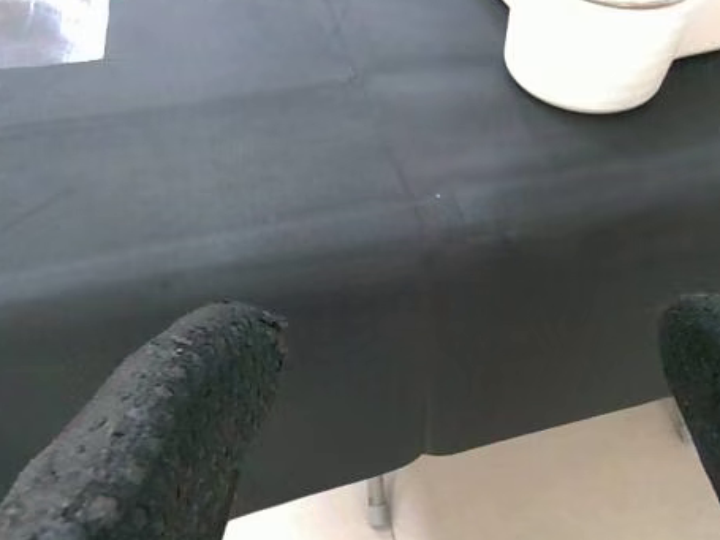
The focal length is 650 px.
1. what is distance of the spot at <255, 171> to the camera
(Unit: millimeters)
223
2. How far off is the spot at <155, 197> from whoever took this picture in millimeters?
217
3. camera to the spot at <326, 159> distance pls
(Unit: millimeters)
225
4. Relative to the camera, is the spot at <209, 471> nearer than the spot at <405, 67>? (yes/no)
Yes
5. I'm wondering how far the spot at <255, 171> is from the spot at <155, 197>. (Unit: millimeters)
33
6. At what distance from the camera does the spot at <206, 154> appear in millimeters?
229
